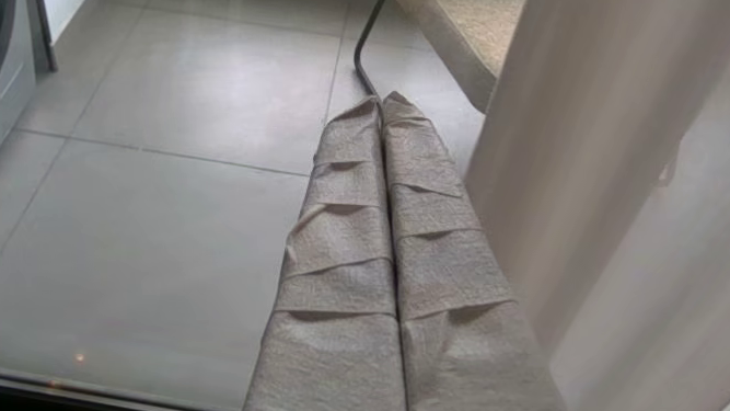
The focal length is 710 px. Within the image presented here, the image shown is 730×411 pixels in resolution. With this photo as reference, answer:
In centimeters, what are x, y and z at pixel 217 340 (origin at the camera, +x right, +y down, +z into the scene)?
(-26.9, 24.8, 129.6)

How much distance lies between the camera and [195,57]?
1.77m

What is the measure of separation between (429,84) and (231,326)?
0.81 m

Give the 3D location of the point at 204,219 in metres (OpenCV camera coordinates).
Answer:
(-0.333, 0.032, 1.464)

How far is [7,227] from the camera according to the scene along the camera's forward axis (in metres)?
1.38

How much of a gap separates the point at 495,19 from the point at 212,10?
33.65 inches

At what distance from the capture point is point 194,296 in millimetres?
1348

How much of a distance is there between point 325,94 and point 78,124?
59.4 cm

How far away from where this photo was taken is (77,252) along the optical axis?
4.496 feet

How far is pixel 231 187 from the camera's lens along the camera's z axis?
1.53m

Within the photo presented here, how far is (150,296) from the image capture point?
1335mm

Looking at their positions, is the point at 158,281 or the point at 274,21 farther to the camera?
the point at 274,21

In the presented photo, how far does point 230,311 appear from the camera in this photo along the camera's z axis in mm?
1339

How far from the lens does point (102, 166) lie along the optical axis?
151.3 cm

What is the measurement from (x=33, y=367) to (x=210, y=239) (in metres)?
0.40

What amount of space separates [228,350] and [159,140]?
1.796ft

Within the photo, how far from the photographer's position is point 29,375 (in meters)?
1.20

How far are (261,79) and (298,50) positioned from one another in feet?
0.48

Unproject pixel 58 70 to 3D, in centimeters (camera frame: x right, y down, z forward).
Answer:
(-75.1, -32.8, 167.7)
